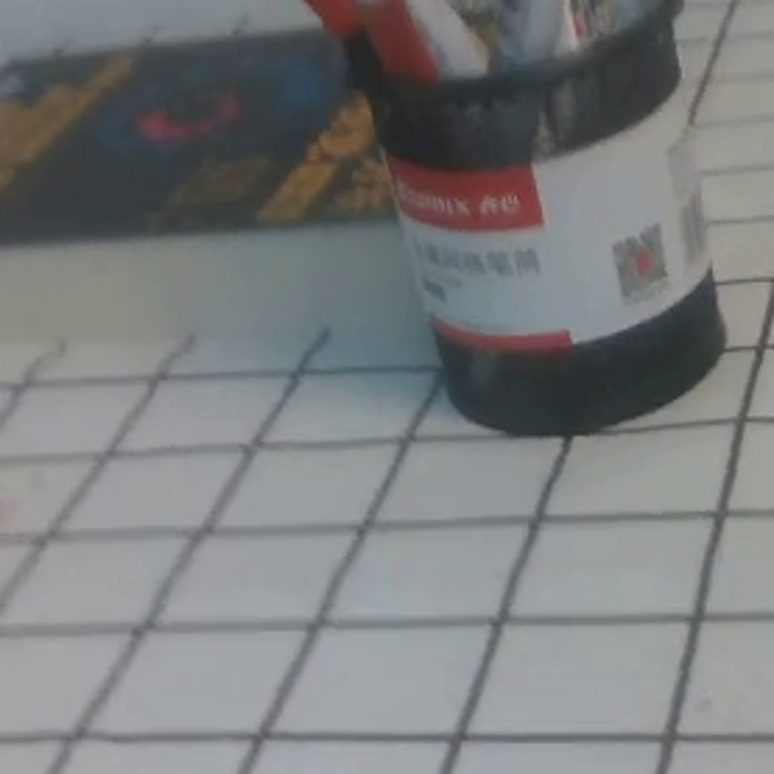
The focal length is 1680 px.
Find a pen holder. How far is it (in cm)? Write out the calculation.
Position in the image: (546, 180)
Edge pixels: (406, 238), (692, 161)
Size in pixels = √((692 − 406)² + (238 − 161)²) = 296 px
Physical size ≈ 7.7 cm
Distance = focal length × physical size ÷ size in pixels = 1680 × 7.7 ÷ 296 = 43.7 cm
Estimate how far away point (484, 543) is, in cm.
42.9
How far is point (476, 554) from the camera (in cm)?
42.7
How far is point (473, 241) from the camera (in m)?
0.43
